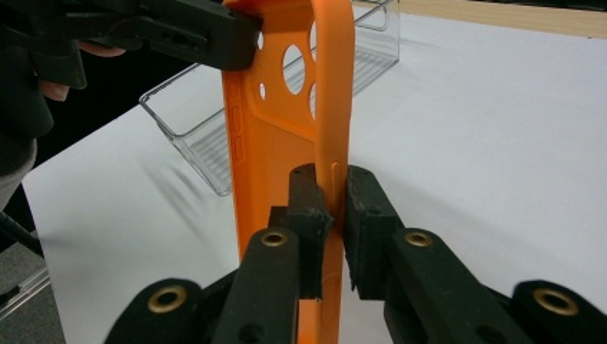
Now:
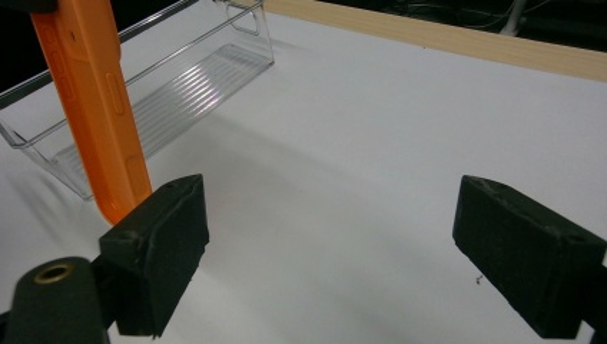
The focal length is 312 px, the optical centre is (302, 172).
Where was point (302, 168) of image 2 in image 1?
[456, 174]
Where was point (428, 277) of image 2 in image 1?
out of view
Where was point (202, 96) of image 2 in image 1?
hidden
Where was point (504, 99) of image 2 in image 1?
out of view
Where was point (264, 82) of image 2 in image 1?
[391, 80]
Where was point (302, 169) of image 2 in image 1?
[457, 175]
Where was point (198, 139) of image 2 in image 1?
hidden
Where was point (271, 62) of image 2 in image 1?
[396, 59]
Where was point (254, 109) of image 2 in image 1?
[385, 108]
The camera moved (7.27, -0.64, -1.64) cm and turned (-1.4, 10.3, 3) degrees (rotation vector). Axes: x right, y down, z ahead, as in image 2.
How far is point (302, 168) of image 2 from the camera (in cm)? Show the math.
In image 1: (456, 174)
Lens distortion: small
Without the rotation = (456, 174) rotated by (1.4, -10.3, -3) degrees = (391, 160)
Shift in x = 391 − 302 = 89 px
Pixels from centre = 391 − 302 = 89 px
Depth = (focal length × move right − pixels from centre × move ahead) / shift = (312 × 7.27 − 89 × (-1.64)) / 89 = (2268.24 − (-145.96)) / 89 = 2414.2 / 89 = 27.1 cm
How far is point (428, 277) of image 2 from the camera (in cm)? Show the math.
In image 1: out of view, so can't triangulate
Estimated depth ≈ 19.8 cm
